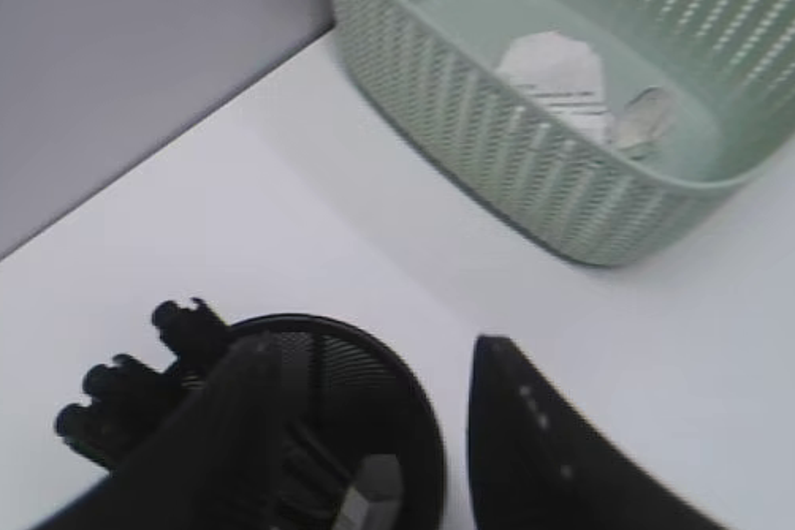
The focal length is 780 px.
In 3D, how far are the fingertips from the pen holder @ (x=398, y=386)?
Answer:
~9.1 centimeters
The eraser @ (x=358, y=529) within 4 centimeters of the fingers' ends? Write 1 for yes and 0 for no.
Answer:
0
